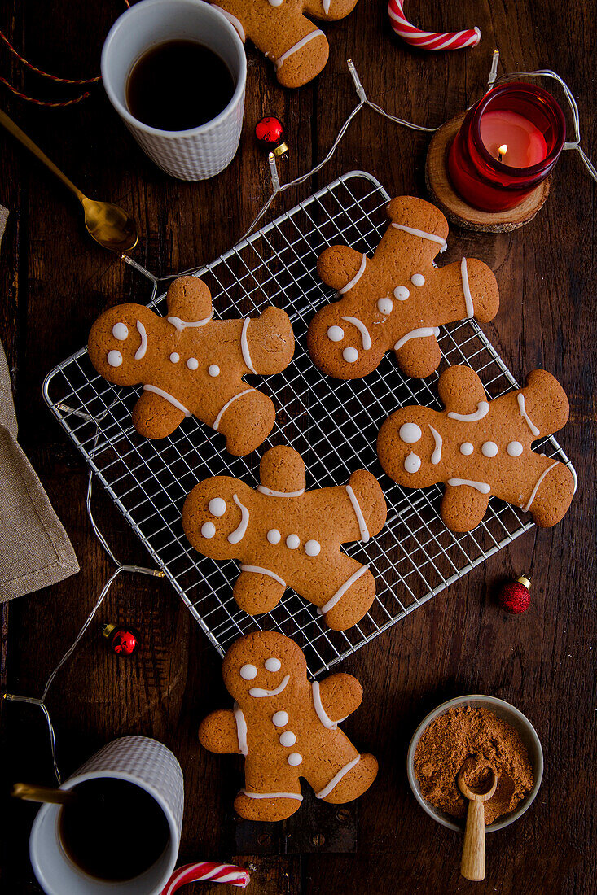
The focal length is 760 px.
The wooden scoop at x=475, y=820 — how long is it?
7.4 centimetres
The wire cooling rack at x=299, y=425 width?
27.3 centimetres
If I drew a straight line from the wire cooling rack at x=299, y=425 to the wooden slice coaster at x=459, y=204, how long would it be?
17.5 centimetres
